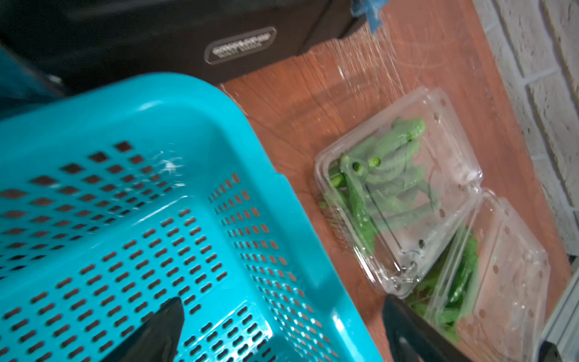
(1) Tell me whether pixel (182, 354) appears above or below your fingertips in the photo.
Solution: below
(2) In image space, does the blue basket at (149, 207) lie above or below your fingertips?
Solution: above
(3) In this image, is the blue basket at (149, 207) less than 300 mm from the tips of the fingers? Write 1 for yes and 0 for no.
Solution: 1
